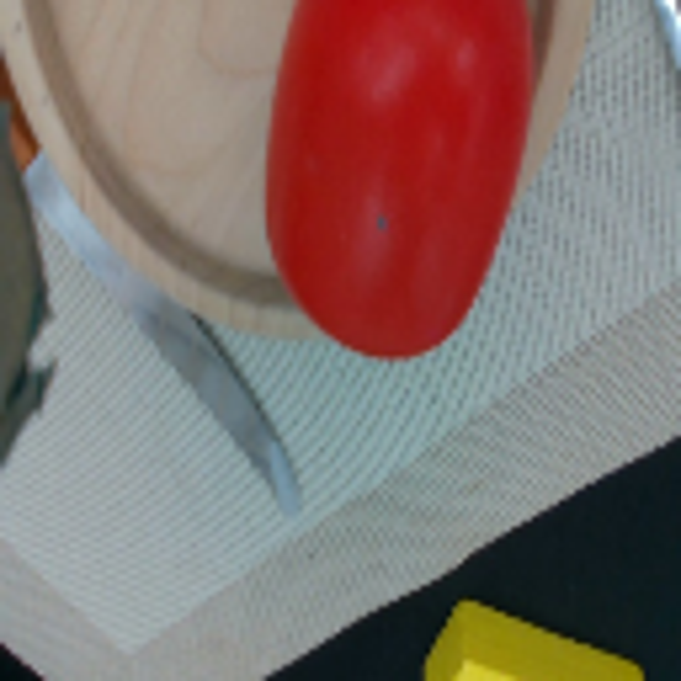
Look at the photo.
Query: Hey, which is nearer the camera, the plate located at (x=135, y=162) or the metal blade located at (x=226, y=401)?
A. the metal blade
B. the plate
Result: B. the plate
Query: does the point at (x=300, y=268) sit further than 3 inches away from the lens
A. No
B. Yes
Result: B. Yes
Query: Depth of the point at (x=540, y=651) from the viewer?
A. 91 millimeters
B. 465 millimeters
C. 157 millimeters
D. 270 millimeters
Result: D. 270 millimeters
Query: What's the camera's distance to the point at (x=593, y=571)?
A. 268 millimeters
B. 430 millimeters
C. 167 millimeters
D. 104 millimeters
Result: A. 268 millimeters
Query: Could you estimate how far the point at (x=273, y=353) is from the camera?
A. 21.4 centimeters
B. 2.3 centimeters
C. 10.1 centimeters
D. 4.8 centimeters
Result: A. 21.4 centimeters
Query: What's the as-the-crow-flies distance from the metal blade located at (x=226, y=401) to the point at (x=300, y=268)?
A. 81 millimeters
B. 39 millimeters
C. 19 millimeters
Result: A. 81 millimeters
